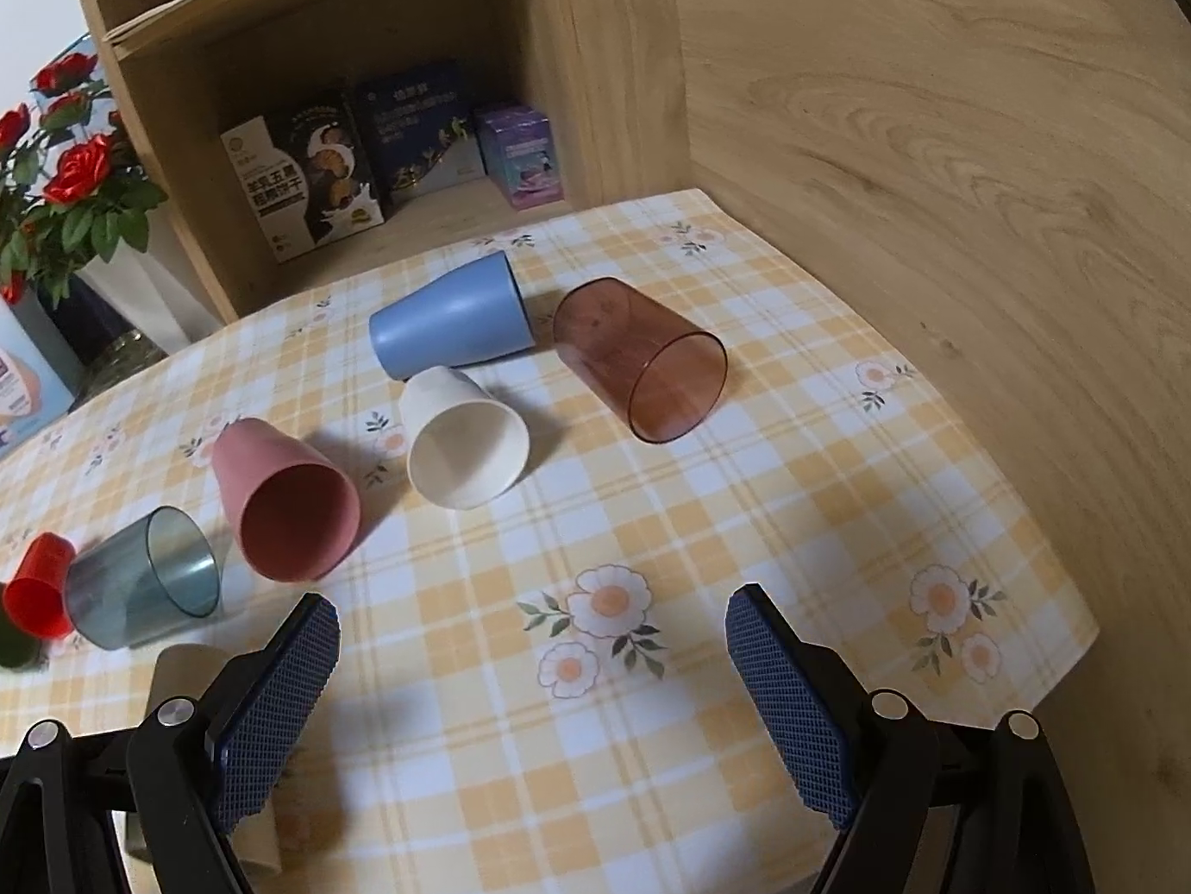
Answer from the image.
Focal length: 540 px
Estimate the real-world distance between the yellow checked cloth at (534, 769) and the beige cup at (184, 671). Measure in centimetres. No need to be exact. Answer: 17 centimetres
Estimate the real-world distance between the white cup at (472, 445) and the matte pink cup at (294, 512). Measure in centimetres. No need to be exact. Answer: 12 centimetres
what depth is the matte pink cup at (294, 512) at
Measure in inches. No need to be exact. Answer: 12 inches
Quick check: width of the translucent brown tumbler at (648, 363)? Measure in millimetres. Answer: 64 millimetres
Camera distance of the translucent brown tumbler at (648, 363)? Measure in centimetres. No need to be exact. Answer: 26 centimetres
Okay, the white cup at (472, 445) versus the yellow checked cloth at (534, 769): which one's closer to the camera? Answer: the yellow checked cloth
